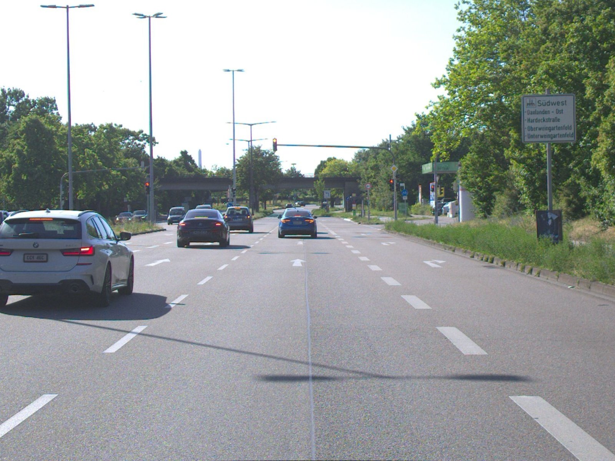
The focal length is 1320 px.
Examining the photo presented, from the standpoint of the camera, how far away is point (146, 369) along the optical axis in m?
12.0

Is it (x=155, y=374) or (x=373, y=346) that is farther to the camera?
(x=373, y=346)

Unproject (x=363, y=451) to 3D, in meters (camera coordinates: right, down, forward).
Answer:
(0.34, 1.35, 8.13)

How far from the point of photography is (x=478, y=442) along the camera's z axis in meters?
8.47

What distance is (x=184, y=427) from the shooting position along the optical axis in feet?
29.4

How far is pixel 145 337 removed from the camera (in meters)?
14.9

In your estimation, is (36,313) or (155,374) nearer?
(155,374)

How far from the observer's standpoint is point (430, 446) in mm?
8429

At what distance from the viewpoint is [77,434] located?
28.1 feet

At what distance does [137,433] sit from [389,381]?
3329 mm

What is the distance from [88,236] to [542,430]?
35.7 ft

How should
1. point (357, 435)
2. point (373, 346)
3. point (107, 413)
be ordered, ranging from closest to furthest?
point (357, 435) → point (107, 413) → point (373, 346)

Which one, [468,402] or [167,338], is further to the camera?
[167,338]

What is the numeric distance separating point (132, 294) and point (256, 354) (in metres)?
8.83

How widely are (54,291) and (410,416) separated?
10.6 m

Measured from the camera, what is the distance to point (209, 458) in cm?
783

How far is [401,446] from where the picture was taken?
8420 millimetres

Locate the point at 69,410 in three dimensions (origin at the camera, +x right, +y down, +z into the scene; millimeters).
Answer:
(-1744, 1306, 9649)

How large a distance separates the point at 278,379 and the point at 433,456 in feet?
12.1

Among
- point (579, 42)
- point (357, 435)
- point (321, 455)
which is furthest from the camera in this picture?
point (579, 42)

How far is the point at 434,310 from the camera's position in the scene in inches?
746

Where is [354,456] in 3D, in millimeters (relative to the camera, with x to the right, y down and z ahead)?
(287, 1357, 7959)

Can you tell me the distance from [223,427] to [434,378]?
122 inches
